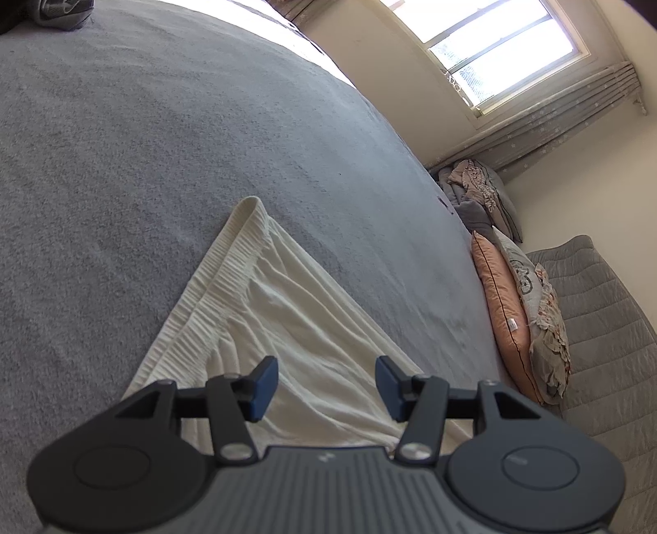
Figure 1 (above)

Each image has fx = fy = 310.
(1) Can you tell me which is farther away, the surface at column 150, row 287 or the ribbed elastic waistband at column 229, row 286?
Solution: the ribbed elastic waistband at column 229, row 286
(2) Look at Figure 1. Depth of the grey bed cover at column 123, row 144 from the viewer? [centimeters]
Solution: approx. 19cm
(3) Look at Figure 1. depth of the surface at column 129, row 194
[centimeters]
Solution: approx. 18cm
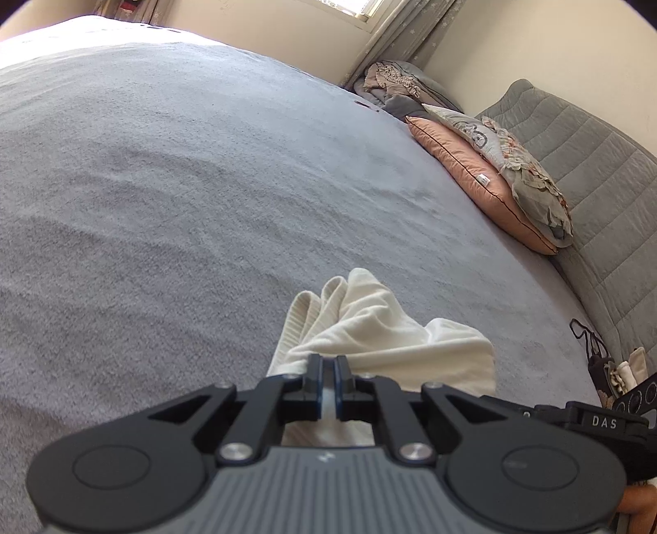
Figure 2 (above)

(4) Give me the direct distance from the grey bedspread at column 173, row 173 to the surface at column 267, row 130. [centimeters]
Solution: approx. 21cm
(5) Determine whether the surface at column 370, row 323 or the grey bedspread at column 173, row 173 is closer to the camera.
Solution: the surface at column 370, row 323
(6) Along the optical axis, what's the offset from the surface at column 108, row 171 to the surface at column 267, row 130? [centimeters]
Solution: approx. 20cm
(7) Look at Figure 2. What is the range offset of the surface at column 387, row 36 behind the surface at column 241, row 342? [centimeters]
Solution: approx. 145cm
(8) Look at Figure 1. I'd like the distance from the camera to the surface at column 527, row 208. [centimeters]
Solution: approx. 191cm
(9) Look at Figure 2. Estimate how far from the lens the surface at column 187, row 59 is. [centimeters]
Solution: approx. 54cm
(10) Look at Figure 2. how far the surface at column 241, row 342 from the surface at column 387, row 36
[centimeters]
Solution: approx. 239cm
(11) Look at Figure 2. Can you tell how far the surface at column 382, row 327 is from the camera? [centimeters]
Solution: approx. 18cm
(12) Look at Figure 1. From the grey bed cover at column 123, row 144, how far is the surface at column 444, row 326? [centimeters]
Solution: approx. 55cm
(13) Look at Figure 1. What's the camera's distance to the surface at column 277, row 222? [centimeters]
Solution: approx. 30cm
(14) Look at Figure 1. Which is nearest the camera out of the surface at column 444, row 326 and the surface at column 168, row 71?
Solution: the surface at column 168, row 71
